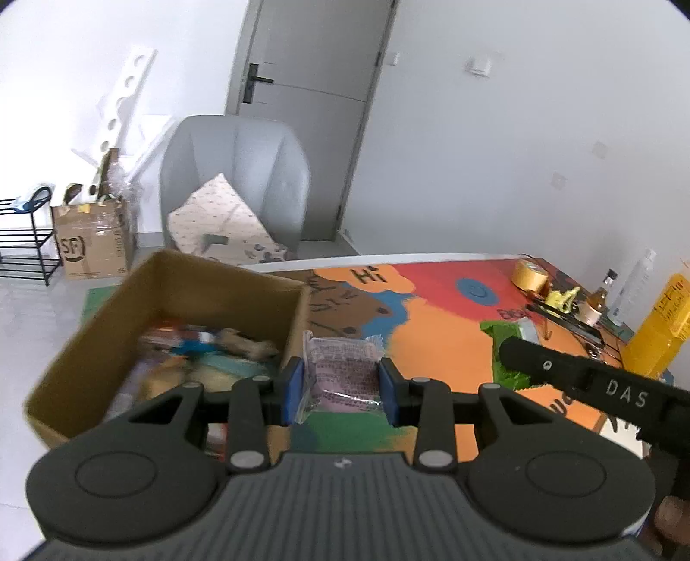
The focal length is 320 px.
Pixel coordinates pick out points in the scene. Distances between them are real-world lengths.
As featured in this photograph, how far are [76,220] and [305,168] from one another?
45.89 inches

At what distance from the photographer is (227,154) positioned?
89.2 centimetres

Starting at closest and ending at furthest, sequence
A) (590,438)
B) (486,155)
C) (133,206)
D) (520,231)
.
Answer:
(590,438), (520,231), (486,155), (133,206)

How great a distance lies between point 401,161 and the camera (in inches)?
62.60

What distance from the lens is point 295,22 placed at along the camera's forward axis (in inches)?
50.80

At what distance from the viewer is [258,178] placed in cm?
95.8

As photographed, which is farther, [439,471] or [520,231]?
[520,231]

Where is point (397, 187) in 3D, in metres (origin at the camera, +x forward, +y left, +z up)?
(1.642, -0.294, 0.539)

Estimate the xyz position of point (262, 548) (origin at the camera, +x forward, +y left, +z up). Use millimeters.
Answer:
(36, 12, -39)

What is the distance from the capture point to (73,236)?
3.761ft

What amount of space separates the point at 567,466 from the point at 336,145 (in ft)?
6.704

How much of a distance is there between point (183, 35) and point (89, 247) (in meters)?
1.167

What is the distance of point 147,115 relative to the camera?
125.0 cm

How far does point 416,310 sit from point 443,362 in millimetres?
108

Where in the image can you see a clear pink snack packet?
(340,367)

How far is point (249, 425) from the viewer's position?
0.072 meters

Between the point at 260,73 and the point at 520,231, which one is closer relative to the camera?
the point at 520,231

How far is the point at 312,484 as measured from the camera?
0.052 m
